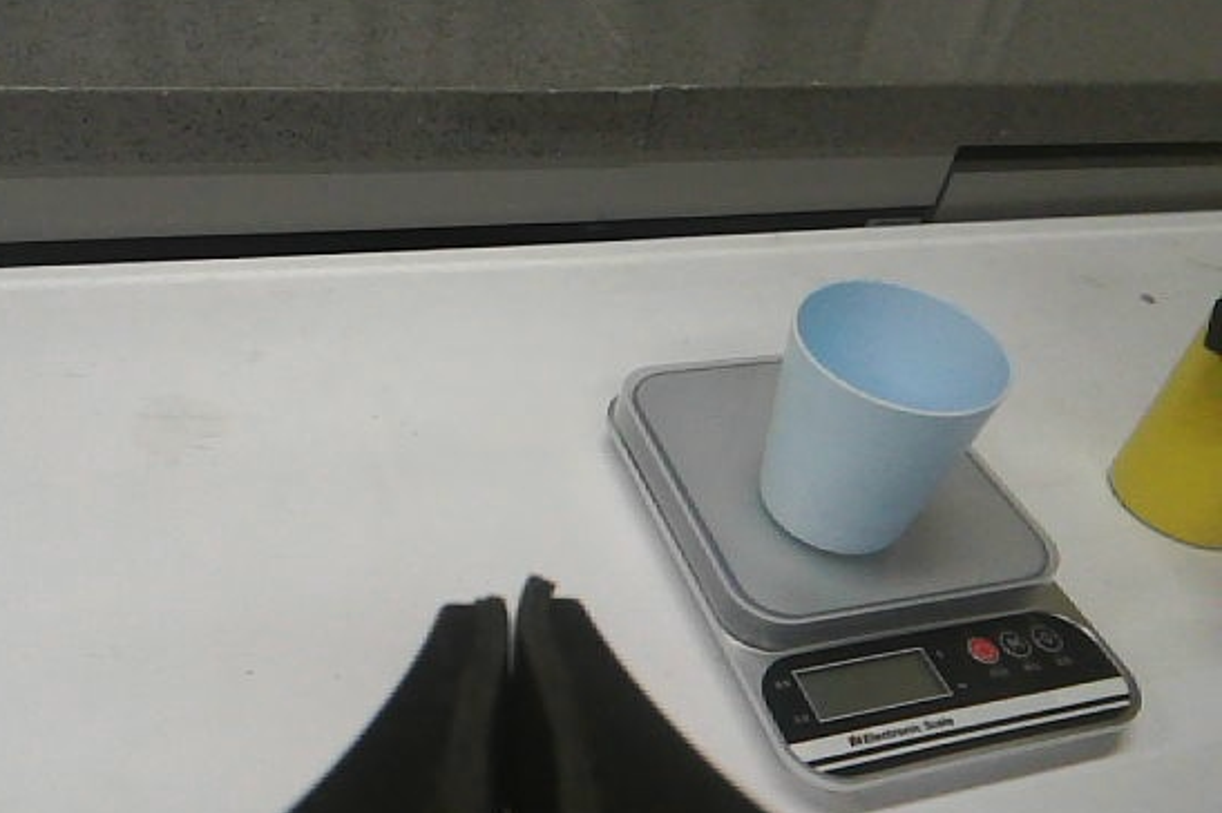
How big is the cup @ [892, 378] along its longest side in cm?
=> 10.0
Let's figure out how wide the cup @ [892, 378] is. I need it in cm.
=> 6.7
